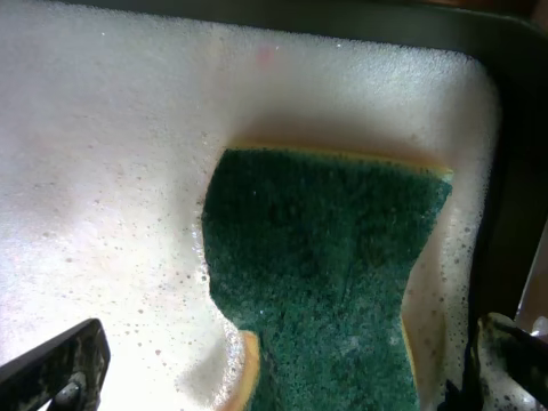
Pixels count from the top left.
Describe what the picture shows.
A sponge with a dark green scouring side and a yellow edge sits in white soapy foam inside a dark container, with dark gripper fingers at the lower corners.
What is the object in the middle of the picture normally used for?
Scrubbing and washing dishes.
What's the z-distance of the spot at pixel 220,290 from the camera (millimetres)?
124mm
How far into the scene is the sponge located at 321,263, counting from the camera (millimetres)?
115mm
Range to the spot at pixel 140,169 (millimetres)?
124mm
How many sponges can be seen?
There is one sponge.
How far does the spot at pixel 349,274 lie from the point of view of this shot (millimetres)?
116mm
